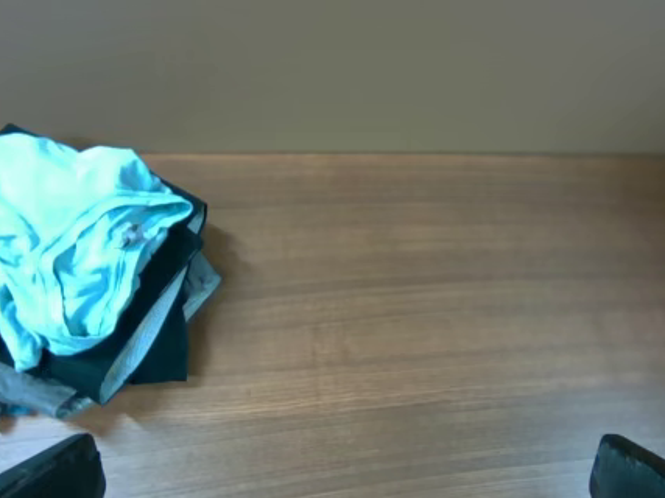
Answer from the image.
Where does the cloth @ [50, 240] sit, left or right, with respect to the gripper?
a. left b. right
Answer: a.
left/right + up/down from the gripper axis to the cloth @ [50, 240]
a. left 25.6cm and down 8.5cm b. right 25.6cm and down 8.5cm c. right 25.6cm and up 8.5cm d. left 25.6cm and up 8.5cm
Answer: a.
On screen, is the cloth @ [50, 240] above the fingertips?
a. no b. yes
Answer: b.
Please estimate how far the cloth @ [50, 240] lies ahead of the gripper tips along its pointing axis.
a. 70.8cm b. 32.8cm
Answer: b.
